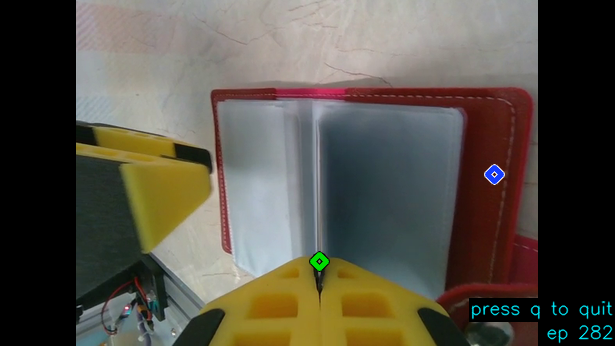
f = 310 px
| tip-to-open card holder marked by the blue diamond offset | Right 5.0 centimetres; up 3.0 centimetres; forward 0.9 centimetres. |
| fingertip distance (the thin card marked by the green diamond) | 1.1 centimetres. |
